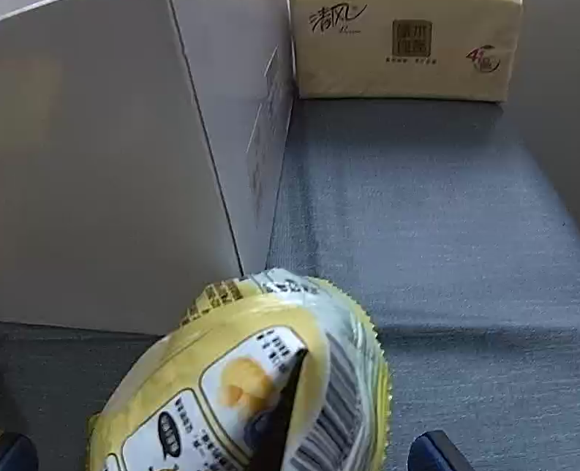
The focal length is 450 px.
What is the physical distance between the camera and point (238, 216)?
123 millimetres

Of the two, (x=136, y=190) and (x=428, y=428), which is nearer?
(x=136, y=190)

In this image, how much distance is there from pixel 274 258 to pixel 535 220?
4.84 inches

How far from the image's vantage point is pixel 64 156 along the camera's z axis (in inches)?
3.85

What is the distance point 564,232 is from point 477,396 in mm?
100

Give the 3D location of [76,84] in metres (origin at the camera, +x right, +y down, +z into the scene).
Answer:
(-0.043, -0.033, 0.083)

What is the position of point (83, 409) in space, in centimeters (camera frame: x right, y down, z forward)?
(-7.0, 5.9, 13.5)

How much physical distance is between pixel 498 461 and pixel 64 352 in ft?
0.520

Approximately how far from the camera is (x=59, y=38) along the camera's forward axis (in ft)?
0.247

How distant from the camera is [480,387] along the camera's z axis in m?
0.134

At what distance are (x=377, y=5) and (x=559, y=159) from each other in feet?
0.430

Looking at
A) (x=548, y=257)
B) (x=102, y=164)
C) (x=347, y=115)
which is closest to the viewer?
(x=102, y=164)

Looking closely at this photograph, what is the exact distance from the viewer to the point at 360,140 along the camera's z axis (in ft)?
0.767

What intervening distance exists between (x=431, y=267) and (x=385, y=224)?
0.028m

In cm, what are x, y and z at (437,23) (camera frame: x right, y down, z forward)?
(8.6, -12.1, 22.5)

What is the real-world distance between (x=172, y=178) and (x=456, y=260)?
0.392 feet

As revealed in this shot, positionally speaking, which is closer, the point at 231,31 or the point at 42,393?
the point at 231,31

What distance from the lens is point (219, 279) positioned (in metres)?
0.128

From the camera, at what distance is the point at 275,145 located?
0.191 m

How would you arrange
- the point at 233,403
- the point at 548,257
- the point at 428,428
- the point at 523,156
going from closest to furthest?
1. the point at 233,403
2. the point at 428,428
3. the point at 548,257
4. the point at 523,156

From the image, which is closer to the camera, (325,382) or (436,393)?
(325,382)

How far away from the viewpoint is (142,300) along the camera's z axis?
0.457 feet

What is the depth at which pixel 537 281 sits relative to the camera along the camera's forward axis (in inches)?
6.43
